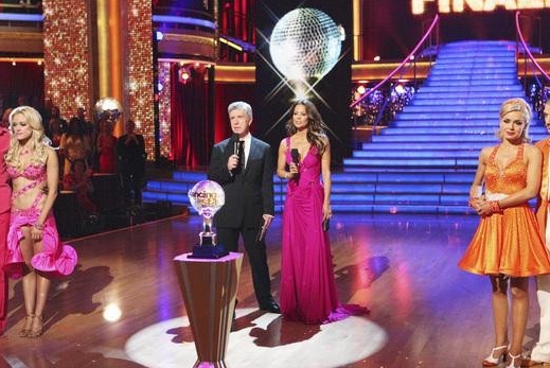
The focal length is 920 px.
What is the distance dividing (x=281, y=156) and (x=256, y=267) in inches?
30.2

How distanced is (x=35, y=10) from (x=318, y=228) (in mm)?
15473

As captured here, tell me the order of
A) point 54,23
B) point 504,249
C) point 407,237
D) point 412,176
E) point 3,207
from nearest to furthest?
point 504,249
point 3,207
point 407,237
point 412,176
point 54,23

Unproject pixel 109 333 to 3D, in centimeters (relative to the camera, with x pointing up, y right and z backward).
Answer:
(-94, -104, -576)

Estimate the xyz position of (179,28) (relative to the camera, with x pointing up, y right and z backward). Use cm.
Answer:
(325, -199, -1921)

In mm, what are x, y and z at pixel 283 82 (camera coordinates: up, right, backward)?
(1608, 134, -14536)

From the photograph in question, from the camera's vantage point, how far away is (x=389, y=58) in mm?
26531

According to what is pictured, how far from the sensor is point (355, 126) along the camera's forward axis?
19.6 m

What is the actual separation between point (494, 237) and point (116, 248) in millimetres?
5758

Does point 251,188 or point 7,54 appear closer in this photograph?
point 251,188

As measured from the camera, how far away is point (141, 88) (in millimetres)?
17173

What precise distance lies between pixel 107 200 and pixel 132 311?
6.11 m

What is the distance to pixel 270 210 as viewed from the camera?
585cm

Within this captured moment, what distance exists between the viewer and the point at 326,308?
5984 millimetres

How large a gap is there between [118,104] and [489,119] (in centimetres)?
670

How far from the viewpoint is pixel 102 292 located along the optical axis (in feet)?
23.6

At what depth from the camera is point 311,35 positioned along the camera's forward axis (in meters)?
14.0

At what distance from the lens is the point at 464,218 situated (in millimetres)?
11996

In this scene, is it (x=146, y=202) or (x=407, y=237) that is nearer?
(x=407, y=237)

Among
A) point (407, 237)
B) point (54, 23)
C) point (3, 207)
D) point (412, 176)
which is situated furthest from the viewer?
point (54, 23)

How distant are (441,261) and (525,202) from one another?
410cm

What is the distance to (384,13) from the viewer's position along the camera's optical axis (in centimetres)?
2669
